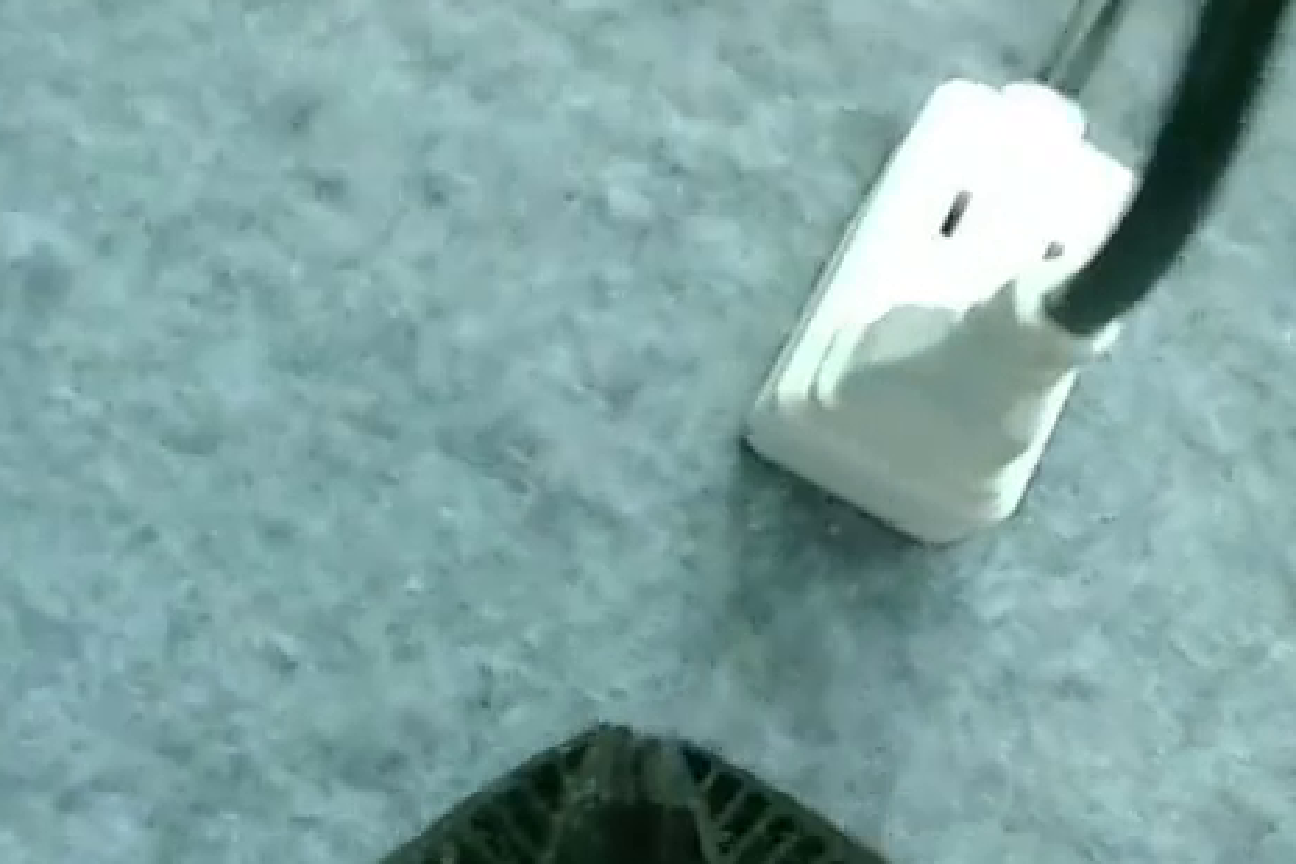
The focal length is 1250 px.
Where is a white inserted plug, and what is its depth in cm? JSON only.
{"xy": [918, 386], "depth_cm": 13.0}
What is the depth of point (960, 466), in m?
0.139
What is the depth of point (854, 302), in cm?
14.3
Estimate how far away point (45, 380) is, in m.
0.139
